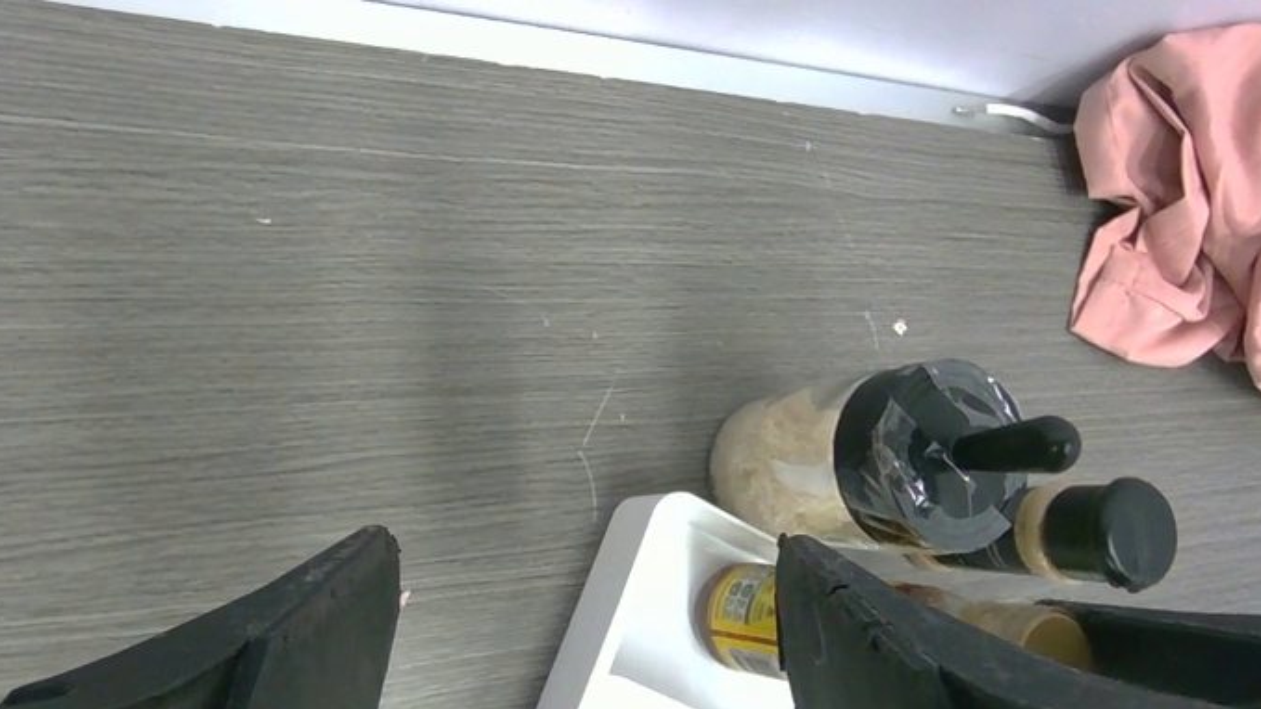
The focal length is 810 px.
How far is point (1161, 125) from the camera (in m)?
0.41
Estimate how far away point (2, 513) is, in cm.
25.3
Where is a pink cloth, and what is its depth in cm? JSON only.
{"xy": [1230, 128], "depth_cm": 40.2}
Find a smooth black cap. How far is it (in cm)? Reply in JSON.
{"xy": [1109, 524], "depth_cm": 28.2}
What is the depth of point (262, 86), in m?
0.29
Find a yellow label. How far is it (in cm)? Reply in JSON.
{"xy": [743, 617], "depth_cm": 30.8}
